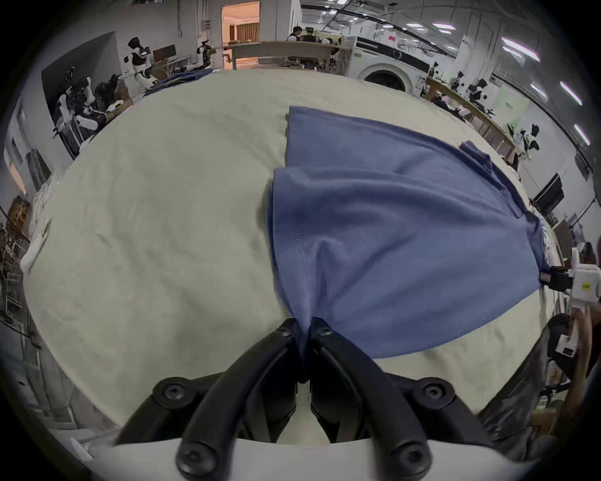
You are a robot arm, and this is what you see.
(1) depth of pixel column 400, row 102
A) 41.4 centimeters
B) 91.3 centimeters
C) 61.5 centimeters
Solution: A)
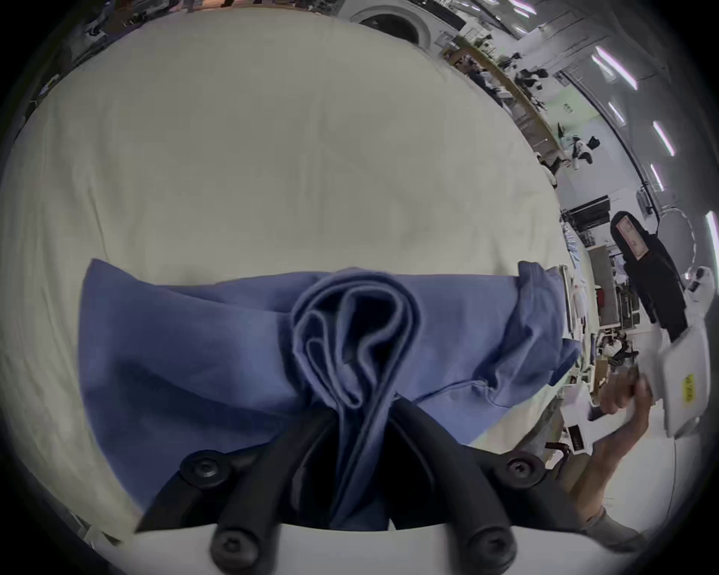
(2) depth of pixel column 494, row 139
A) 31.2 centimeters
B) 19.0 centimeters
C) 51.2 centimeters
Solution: A)
